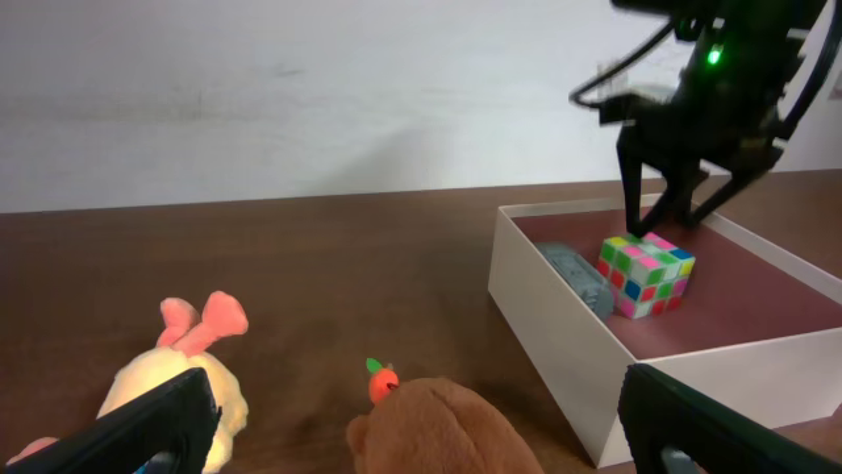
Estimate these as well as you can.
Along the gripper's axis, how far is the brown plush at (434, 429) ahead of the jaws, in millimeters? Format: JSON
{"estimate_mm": 61}
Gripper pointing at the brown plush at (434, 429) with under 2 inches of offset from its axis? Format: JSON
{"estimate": false}
